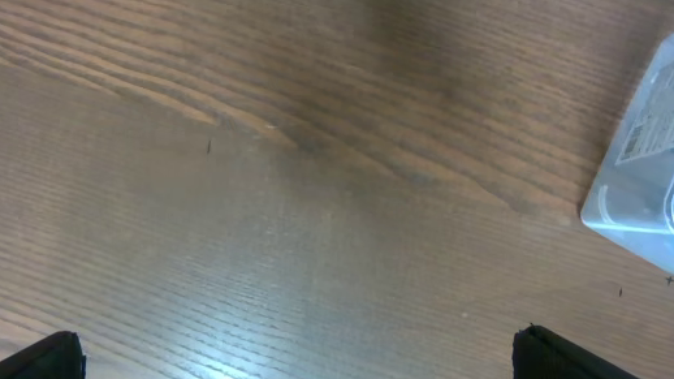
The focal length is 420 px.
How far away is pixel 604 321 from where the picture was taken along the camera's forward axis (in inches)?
12.37

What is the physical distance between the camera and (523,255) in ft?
1.030

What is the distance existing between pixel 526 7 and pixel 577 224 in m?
0.169

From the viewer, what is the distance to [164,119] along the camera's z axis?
0.301 metres

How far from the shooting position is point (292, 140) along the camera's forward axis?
308 mm

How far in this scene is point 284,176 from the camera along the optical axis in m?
0.305

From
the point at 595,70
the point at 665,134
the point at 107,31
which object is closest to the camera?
the point at 665,134

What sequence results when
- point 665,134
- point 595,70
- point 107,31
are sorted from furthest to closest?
point 595,70 → point 107,31 → point 665,134

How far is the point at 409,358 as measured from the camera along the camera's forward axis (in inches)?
11.79

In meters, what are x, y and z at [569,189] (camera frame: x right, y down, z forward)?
(0.171, 0.000, 0.322)

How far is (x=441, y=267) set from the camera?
30.8cm

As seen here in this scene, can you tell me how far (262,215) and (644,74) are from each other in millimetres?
308

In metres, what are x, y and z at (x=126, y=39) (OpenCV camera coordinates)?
(-0.156, -0.111, 0.305)

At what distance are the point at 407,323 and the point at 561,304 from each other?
0.114 m

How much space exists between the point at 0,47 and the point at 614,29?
1.520 feet

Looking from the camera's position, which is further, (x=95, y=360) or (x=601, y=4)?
(x=601, y=4)

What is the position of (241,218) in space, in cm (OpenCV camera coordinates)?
(-6.9, 2.1, 29.9)

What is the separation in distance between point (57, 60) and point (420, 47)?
0.269 meters

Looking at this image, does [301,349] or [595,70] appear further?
[595,70]

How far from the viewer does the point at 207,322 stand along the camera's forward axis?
0.950ft

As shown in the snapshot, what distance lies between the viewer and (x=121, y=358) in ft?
0.925

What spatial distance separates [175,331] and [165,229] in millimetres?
72

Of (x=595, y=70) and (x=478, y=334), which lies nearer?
(x=478, y=334)
